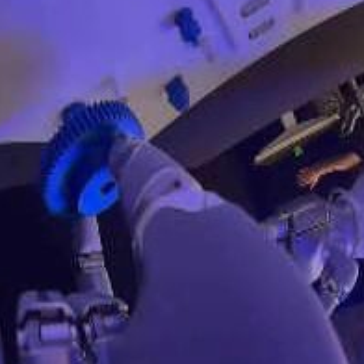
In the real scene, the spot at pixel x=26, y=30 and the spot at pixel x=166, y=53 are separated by 11.2 centimetres, point to point.
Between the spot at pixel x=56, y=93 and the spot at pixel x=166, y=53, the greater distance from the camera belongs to the spot at pixel x=166, y=53.
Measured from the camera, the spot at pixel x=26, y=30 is 10.9 centimetres away.
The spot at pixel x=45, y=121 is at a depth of 18.5 centimetres.
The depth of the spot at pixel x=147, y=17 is 15.5 centimetres.
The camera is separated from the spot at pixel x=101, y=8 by 12.8 centimetres.
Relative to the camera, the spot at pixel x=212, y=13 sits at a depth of 18.0 centimetres.
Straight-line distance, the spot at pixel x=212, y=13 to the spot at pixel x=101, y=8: 8.6 centimetres.
